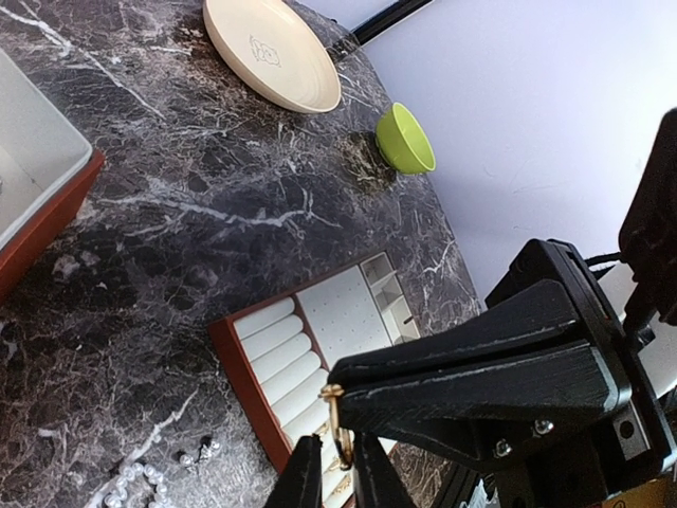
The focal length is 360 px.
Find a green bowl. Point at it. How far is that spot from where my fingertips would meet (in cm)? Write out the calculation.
Where the fingertips would meet: pixel (338, 448), depth ~ 9.2 cm
Green bowl: pixel (403, 143), depth ~ 45.8 cm
Ahead = object depth - fingertip depth = 45.8 - 9.2 = 36.6 cm
Right of the fingertips ~ 9.5 cm
Down from the fingertips ~ -20.2 cm
Straight-line distance = sqrt(ahead**2 + right**2 + down**2) = sqrt(36.6**2 + 9.5**2 + (-20.2)**2) = 42.9 cm
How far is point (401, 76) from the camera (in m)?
0.71
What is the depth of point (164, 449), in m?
0.16
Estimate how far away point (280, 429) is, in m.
0.19
